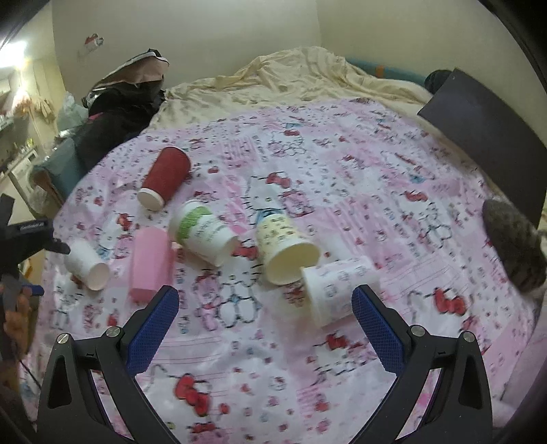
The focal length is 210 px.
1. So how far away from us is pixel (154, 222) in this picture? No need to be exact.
0.37m
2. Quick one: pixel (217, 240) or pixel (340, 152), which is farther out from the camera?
pixel (340, 152)
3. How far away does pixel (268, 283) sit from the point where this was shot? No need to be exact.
0.27m
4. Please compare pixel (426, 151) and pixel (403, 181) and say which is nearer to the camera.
pixel (403, 181)
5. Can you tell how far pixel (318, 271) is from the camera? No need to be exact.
0.20m
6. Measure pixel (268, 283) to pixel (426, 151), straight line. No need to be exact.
0.56m
